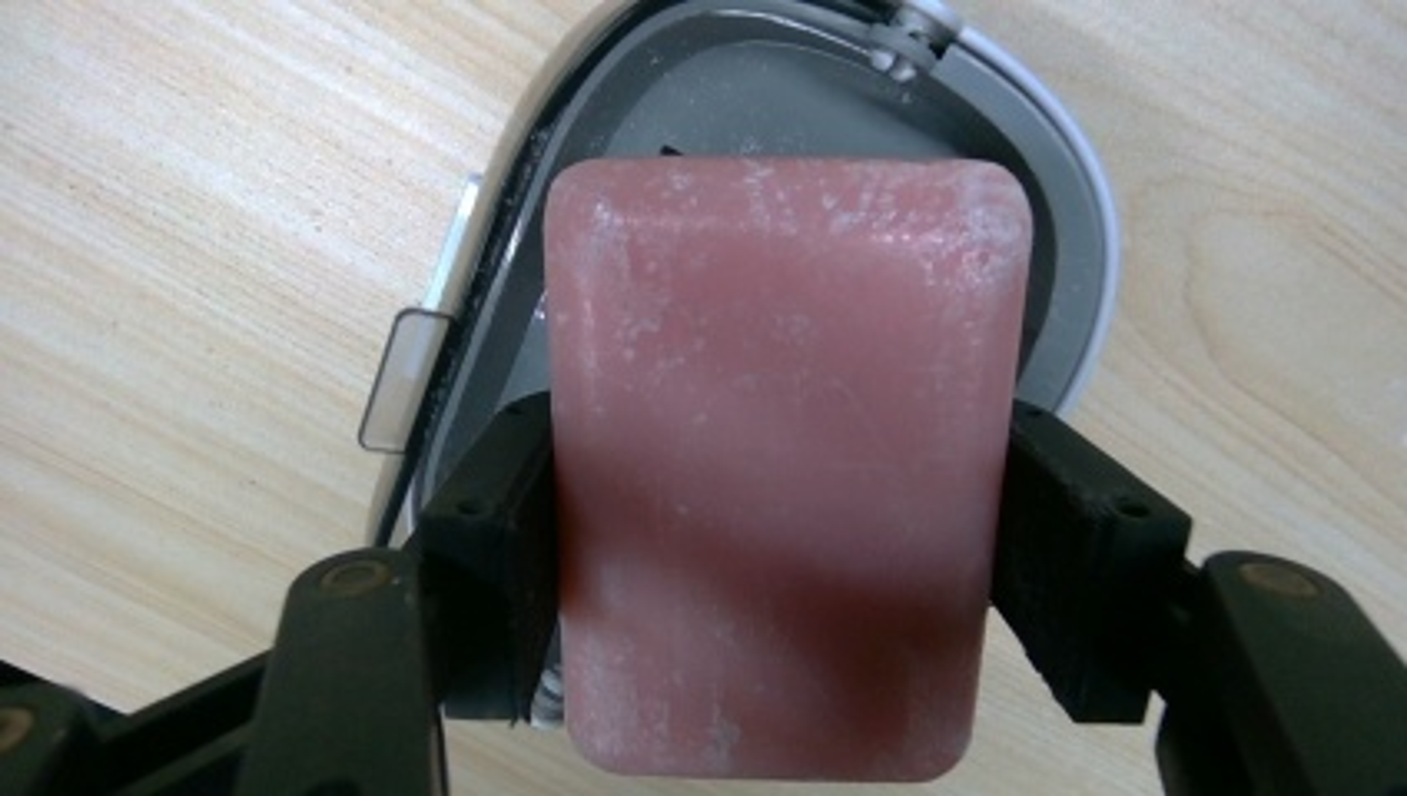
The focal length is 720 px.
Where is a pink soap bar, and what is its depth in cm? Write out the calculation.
Position in the image: (784, 293)
Endpoints: (560, 464), (1002, 473)
Apparent size = √((1002 - 560)² + (473 - 464)²) = 442 px
True size ≈ 4.9 cm
Depth = focal length × true size / apparent size = 720 × 4.9 / 442 = 8.0 cm
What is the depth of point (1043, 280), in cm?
13.0
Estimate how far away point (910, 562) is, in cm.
8.0
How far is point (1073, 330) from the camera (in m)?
0.14
